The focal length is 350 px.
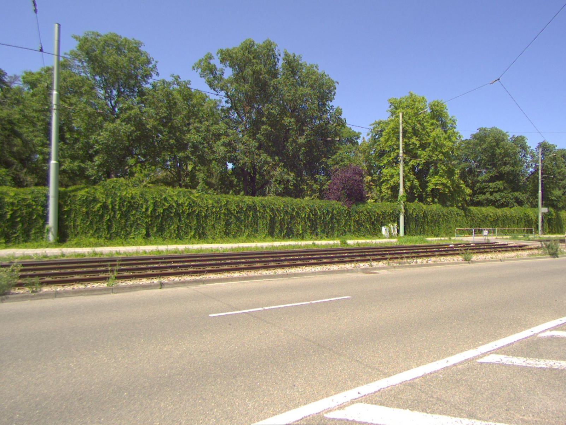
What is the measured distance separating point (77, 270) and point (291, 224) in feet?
52.3

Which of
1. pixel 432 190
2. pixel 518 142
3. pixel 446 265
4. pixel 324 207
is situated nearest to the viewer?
pixel 446 265

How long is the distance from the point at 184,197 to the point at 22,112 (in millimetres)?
25473

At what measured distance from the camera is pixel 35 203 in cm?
1698

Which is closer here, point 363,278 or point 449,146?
point 363,278

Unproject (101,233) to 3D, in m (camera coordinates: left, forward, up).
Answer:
(9.41, 18.28, -1.05)

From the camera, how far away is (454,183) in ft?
115

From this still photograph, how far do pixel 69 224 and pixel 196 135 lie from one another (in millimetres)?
12044

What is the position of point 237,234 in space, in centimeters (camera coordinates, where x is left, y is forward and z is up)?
(287, 2212, -136)

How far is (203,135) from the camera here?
2957cm

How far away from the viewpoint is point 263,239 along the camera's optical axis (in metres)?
21.8

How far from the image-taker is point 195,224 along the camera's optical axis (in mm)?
20930

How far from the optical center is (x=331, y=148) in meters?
34.2

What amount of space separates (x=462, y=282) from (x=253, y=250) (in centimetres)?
986

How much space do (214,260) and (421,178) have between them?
3064 centimetres

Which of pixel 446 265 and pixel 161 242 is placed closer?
pixel 446 265

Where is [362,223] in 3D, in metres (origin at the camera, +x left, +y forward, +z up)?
(-6.45, 28.08, -0.85)

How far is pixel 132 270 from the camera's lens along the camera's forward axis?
1060 centimetres

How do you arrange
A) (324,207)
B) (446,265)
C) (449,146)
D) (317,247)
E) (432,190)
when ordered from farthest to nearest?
1. (432,190)
2. (449,146)
3. (324,207)
4. (317,247)
5. (446,265)

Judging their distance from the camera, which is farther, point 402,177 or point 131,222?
point 402,177

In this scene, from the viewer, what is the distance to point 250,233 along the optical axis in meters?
22.7

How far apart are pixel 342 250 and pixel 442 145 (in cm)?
2228

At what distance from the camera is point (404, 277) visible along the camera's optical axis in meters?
9.06
